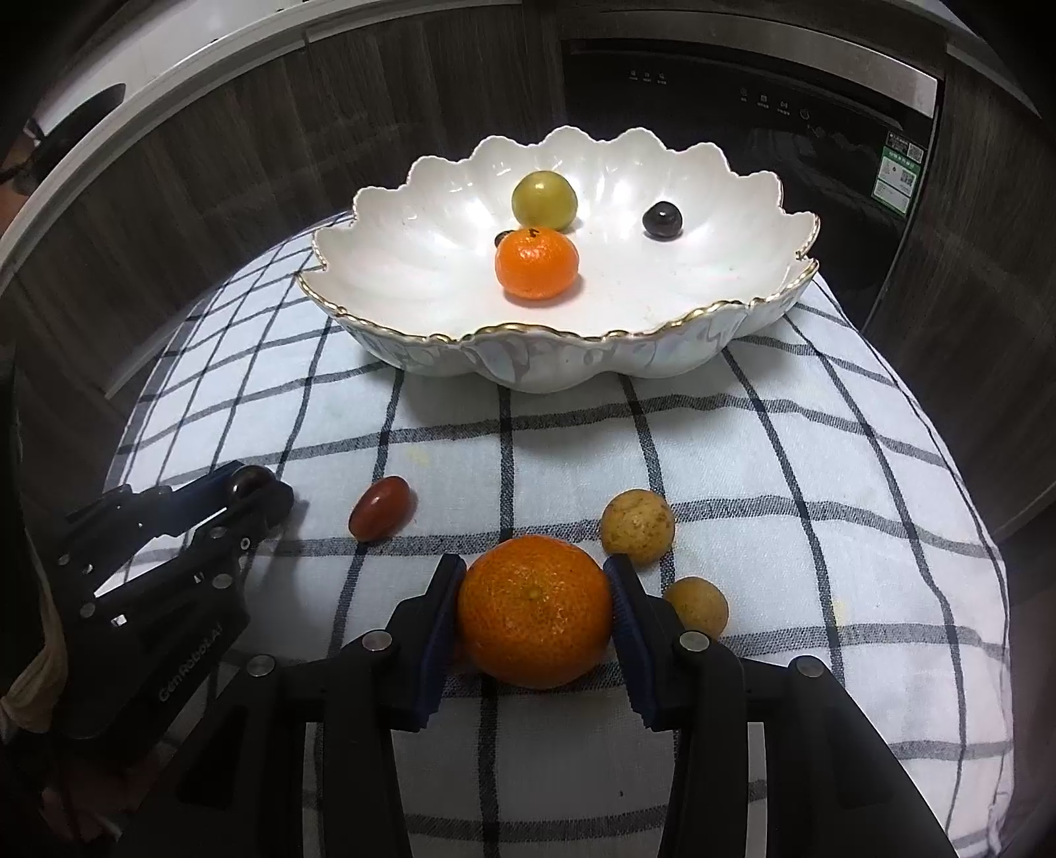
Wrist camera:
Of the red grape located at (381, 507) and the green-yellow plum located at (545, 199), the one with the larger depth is the green-yellow plum.
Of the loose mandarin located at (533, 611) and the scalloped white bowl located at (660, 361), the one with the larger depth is the scalloped white bowl.
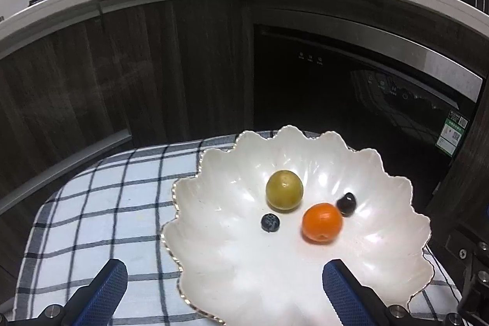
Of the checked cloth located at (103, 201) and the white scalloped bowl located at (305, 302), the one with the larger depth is the checked cloth.
